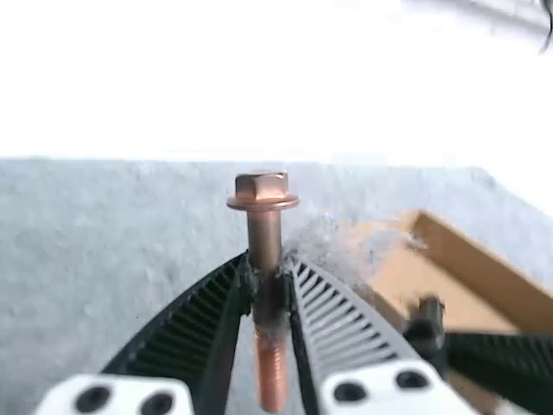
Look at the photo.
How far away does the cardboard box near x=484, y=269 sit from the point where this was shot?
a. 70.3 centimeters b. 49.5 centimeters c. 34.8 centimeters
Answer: c. 34.8 centimeters
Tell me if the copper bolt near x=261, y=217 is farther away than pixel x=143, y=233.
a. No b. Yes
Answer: a. No
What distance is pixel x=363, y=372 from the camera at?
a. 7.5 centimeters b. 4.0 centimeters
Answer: a. 7.5 centimeters
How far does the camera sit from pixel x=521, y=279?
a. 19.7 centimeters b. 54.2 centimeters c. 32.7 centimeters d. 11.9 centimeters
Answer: c. 32.7 centimeters
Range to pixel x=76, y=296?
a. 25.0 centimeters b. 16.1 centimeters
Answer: a. 25.0 centimeters
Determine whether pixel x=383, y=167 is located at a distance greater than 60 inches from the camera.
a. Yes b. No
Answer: b. No
